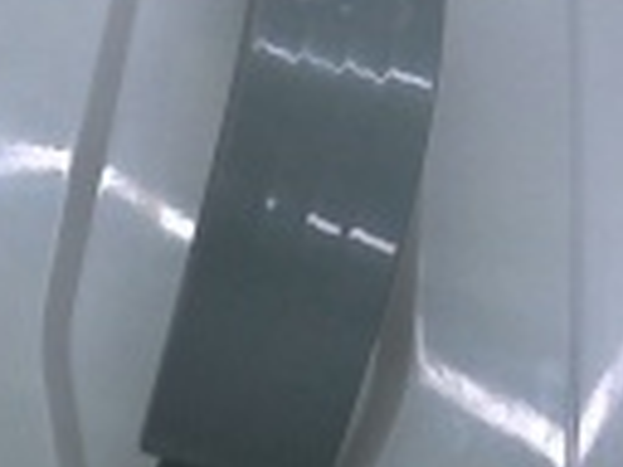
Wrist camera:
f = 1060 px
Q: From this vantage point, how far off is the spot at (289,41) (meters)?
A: ~0.131 meters
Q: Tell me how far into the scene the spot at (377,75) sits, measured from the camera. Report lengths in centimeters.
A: ~13.0 centimeters
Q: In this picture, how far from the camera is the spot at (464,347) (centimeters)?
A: ~16.9 centimeters
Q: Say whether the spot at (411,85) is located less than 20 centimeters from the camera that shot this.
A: yes
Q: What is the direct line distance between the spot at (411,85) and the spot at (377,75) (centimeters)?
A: ~0.4 centimeters
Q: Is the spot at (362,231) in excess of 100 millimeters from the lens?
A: yes
